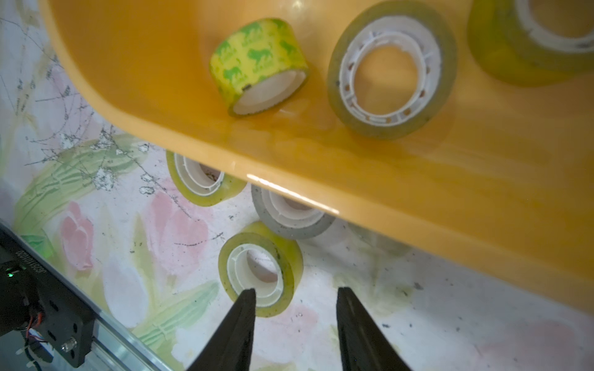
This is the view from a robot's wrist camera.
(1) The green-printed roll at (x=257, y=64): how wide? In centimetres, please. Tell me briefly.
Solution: Around 3.6 cm, I'd say.
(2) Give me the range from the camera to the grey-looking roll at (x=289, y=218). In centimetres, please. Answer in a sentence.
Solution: The grey-looking roll at (x=289, y=218) sits about 10.3 cm away.
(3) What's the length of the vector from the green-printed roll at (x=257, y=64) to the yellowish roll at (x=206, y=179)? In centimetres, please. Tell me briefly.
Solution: About 7.6 cm.
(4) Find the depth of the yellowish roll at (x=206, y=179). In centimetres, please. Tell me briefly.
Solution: Estimated at 12.7 cm.
